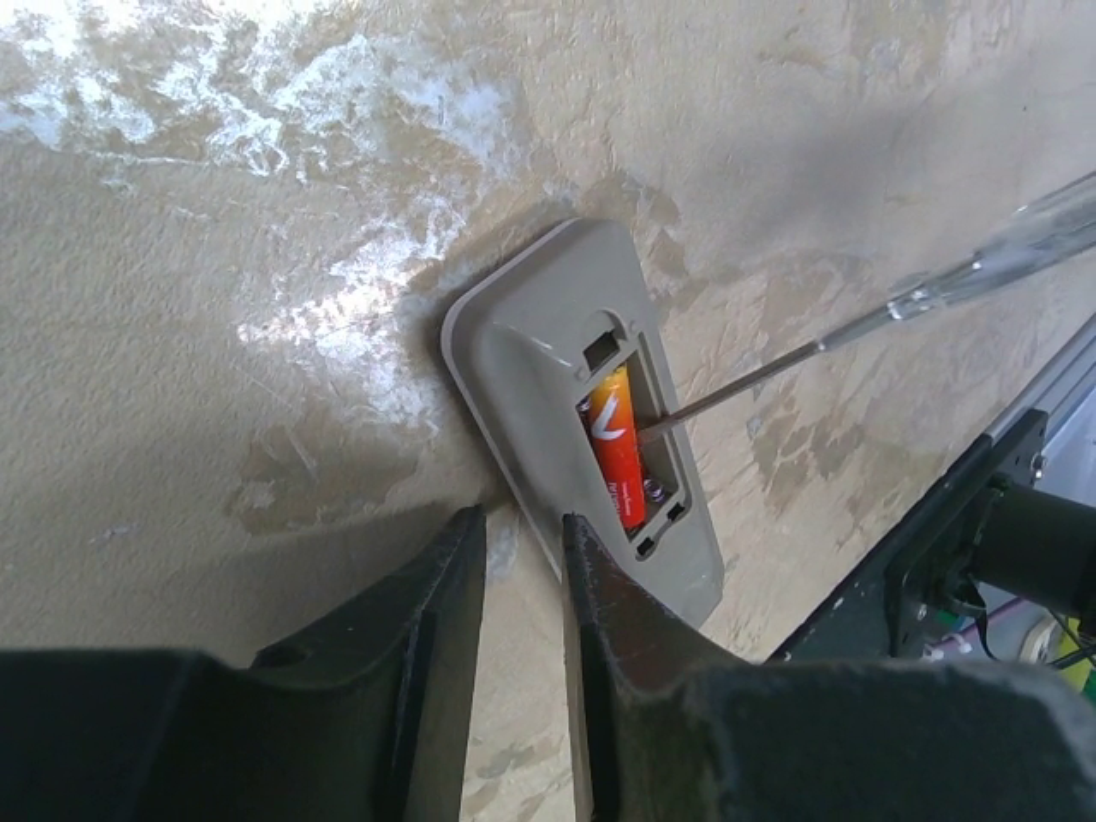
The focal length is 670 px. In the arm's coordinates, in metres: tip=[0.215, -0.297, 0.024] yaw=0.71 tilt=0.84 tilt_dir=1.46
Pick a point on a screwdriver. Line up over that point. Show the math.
Screwdriver: at (1052, 230)
Going straight down, the gripper lands at: (506, 517)
Gap right in the image ≈ 0.057 m
Gap up in the image ≈ 0.065 m
Image right, in the arm's axes = (cos(yaw), sin(yaw)) = (cos(0.71), sin(0.71)) = (0.758, 0.652)
Image up, in the arm's axes = (-sin(yaw), cos(yaw)) = (-0.652, 0.758)
Move = gap right * image right + gap up * image up = 0.057 * (0.758, 0.652) + 0.065 * (-0.652, 0.758) = (0.001, 0.086) m
Target = tip + move = (0.215, -0.297) + (0.001, 0.086) = (0.216, -0.211) m
Length of the move = sqrt(0.001^2 + 0.086^2) = 0.086 m
Lined up already (within 0.02 m)? 0.086 >= 0.02, so no
